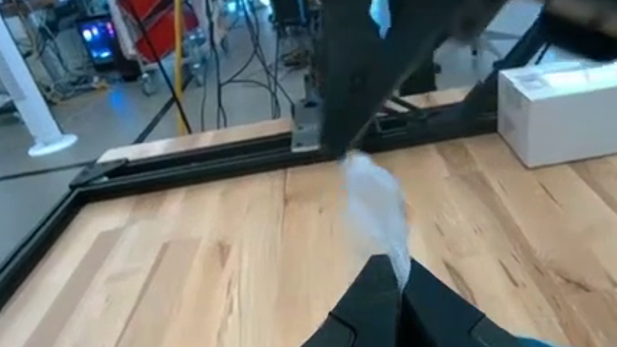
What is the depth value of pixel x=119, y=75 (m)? It's roughly 4.223 m from the lens.
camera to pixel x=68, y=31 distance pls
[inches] Roughly 163.8 in.
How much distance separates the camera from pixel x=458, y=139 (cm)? Around 58.0 cm.
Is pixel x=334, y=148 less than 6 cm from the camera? no
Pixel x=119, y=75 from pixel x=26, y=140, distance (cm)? About 93.1 cm, straight-line.
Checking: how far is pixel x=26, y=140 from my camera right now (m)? Estimated at 3.685 m.
